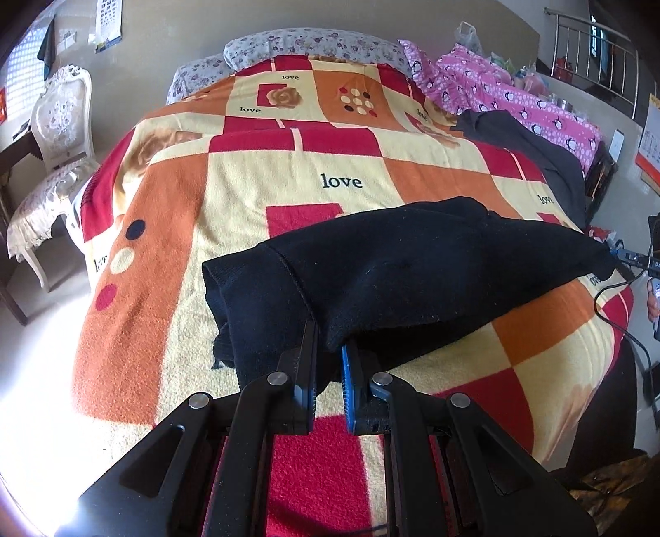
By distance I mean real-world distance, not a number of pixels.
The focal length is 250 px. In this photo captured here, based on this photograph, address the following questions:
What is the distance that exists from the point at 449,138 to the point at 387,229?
387 millimetres

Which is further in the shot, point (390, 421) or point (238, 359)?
point (238, 359)

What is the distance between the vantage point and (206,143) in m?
0.32

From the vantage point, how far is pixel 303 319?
14.3 centimetres

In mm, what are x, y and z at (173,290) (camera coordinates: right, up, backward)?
(-133, -18, -191)

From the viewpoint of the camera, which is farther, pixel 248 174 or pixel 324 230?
pixel 248 174

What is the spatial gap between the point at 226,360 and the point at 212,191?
23.0cm

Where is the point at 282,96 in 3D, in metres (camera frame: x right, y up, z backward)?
(-0.130, 0.511, -0.618)

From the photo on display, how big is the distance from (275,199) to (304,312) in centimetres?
19.4

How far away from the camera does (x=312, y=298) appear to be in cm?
15.1

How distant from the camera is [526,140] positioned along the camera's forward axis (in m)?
0.64

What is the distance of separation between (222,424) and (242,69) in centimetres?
104.6

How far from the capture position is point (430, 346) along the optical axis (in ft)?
0.54

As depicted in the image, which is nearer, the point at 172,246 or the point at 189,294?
the point at 189,294

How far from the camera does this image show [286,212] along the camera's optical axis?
0.926ft

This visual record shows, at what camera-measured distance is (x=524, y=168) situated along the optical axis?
44.5cm

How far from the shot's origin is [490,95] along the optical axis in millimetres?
856

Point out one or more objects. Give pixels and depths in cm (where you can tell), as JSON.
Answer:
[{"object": "patterned bedspread", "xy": [264, 181], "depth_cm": 30.7}, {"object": "white chair", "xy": [57, 136]}, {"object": "dark grey garment", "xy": [536, 152]}, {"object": "floral pillow", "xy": [313, 45]}, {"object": "pink penguin-print quilt", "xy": [507, 95], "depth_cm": 76.1}]
